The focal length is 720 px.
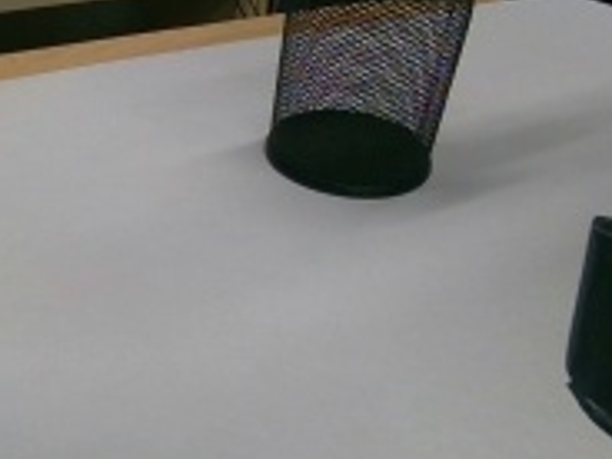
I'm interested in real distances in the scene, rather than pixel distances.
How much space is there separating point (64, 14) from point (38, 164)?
1.504m

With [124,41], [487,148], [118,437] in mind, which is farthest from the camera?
[124,41]

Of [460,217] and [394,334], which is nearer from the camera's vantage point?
[394,334]

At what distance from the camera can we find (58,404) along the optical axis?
21.6 cm

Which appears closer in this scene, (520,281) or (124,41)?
(520,281)

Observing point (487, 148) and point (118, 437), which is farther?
point (487, 148)

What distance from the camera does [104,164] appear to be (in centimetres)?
34.2

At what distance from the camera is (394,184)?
35.0 centimetres

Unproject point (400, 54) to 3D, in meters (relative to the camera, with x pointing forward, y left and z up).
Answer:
(0.314, -0.038, 0.073)

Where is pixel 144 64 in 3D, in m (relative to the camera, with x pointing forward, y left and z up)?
(0.453, 0.104, 0.106)

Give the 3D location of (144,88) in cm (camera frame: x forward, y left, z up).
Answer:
(42.3, 9.7, 8.5)

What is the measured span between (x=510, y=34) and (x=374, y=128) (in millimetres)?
293

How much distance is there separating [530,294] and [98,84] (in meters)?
0.267

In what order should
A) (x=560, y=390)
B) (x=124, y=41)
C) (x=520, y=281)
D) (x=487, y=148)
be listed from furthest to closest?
(x=124, y=41), (x=487, y=148), (x=520, y=281), (x=560, y=390)

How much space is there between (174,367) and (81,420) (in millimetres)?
37

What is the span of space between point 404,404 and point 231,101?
0.234m

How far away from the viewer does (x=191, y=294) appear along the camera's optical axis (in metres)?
0.271

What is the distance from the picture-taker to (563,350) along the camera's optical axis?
0.275 meters

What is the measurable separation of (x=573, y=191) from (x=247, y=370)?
0.691ft

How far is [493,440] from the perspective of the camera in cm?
23.6

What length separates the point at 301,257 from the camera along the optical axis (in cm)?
30.0

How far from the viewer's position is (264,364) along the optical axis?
24.6 centimetres

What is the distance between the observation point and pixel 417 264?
309 mm
